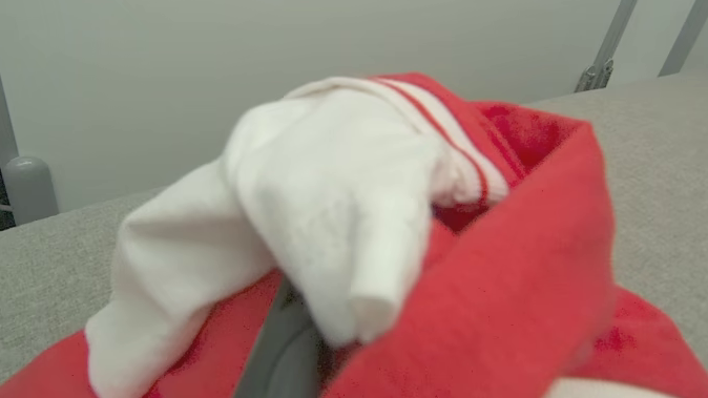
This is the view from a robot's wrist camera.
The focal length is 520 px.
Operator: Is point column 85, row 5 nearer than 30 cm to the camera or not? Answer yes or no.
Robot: no
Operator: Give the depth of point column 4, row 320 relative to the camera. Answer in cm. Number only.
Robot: 20.4
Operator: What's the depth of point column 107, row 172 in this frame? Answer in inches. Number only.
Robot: 21.1
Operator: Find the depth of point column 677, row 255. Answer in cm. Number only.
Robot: 28.3
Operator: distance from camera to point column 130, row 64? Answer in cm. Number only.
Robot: 48.5
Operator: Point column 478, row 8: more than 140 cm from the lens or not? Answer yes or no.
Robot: no
